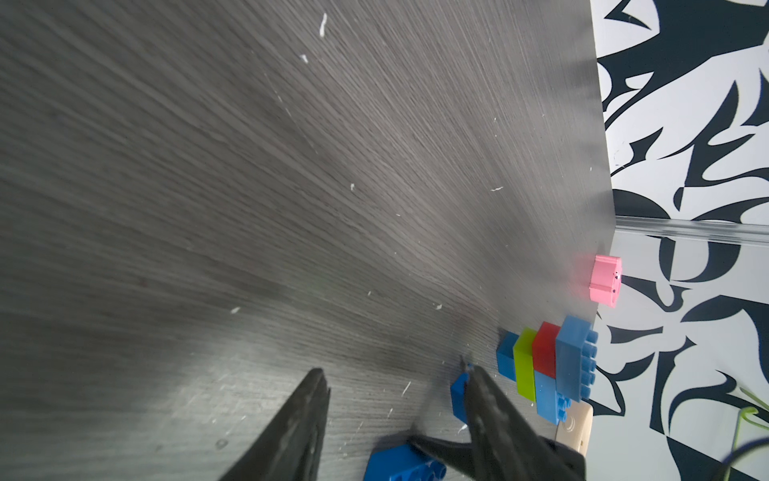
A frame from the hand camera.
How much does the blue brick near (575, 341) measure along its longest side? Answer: 2.7 inches.
